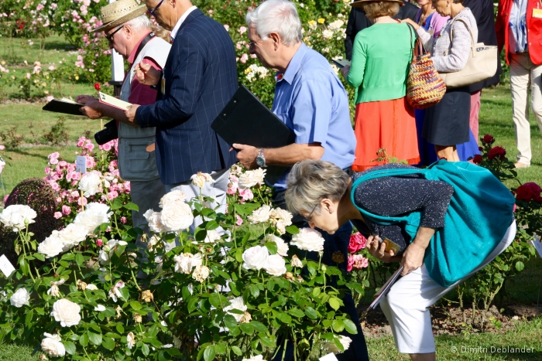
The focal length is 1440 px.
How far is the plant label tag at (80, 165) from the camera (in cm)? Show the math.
Edge pixels: (80, 155), (80, 173)
True size ≈ 11.1 cm
Size in the image = 173 − 155 = 18 px
Distance from the camera = focal length × true size / size in the image = 1440 × 11.1 / 18 = 888.0 cm
